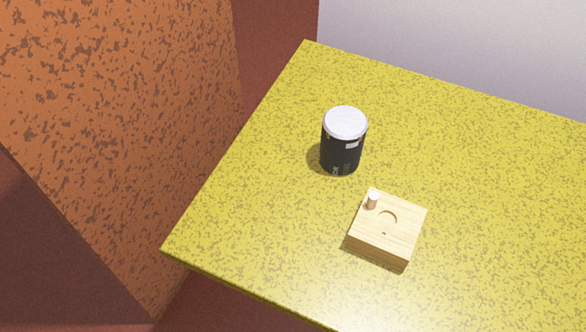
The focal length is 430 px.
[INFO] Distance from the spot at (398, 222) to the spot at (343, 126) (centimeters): 17.3
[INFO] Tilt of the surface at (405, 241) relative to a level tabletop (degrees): 0
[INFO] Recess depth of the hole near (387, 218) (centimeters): 0.8
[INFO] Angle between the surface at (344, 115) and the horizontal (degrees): 0
